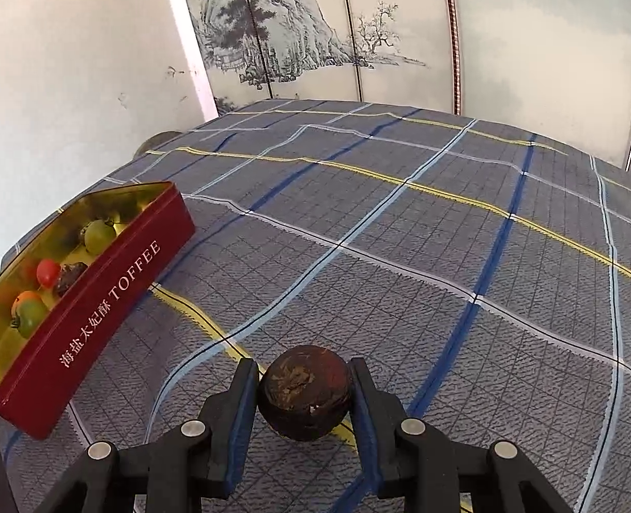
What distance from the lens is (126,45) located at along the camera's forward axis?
3.966ft

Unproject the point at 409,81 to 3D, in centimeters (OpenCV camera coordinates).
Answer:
(29.5, -54.8, 85.7)

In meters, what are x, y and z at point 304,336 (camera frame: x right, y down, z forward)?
(-0.006, 0.044, 0.171)

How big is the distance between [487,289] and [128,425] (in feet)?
0.747

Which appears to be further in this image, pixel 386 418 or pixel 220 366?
pixel 220 366

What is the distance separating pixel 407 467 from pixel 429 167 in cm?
31.0

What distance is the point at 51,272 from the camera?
0.241 m

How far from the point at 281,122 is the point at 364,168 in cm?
27.0

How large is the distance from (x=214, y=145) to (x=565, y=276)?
496mm

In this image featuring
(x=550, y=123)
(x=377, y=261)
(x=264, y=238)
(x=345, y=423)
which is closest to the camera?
(x=345, y=423)

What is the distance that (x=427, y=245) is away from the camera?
219 millimetres

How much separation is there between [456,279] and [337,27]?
1.191 metres

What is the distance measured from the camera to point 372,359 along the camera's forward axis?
6.07 inches

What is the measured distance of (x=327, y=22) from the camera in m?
0.987

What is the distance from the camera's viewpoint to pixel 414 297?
0.602 feet

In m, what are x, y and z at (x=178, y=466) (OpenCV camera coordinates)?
(-0.030, 0.045, 0.053)

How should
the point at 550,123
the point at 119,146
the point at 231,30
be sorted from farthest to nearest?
the point at 119,146, the point at 231,30, the point at 550,123

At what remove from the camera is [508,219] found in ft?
0.762

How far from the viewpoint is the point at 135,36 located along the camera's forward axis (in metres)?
1.219

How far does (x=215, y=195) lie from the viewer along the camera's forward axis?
0.330 metres

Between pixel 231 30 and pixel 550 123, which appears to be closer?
pixel 550 123

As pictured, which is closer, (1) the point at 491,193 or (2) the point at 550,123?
(1) the point at 491,193

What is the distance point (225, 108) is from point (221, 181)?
1.562 m
